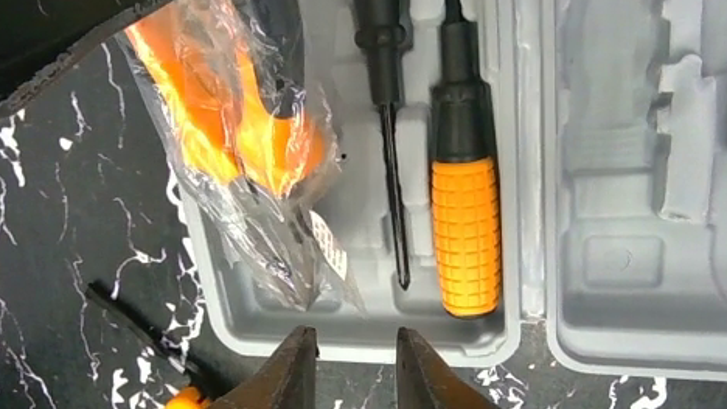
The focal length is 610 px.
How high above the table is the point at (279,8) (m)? It's 0.064 m up.
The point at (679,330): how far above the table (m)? It's 0.017 m up.
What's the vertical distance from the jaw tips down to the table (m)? I'd estimate 0.089 m.
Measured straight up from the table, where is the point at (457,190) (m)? It's 0.024 m up.
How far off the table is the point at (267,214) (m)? Its height is 0.055 m.
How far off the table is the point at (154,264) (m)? It's 0.000 m up.
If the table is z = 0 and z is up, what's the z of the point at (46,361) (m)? Its height is 0.000 m.
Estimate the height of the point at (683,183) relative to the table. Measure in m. Its height is 0.018 m.
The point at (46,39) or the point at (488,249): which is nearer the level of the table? It's the point at (488,249).
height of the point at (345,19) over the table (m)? It's 0.018 m up.
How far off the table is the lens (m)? It's 0.213 m up.
